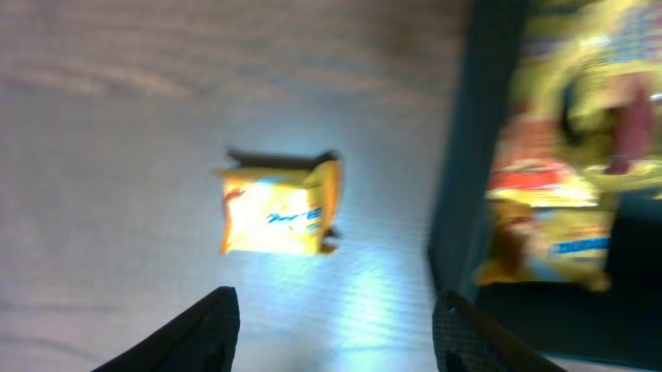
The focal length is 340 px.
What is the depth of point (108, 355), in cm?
30.8
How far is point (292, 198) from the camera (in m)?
0.201
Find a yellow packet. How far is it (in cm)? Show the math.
Pixel: (279, 200)
Endpoints: (224, 207), (336, 207)
Apparent span = 336 − 224 = 112 px
Real span ≈ 7.0 cm
Distance = focal length × real span ÷ apparent span = 340 × 7.0 ÷ 112 = 21.2 cm
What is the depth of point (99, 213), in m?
0.255
